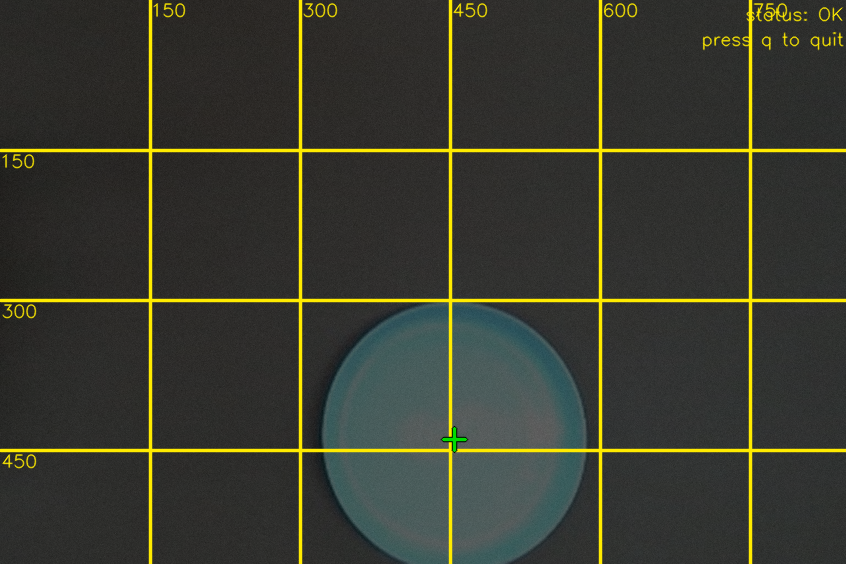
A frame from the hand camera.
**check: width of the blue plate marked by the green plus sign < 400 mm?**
Yep.

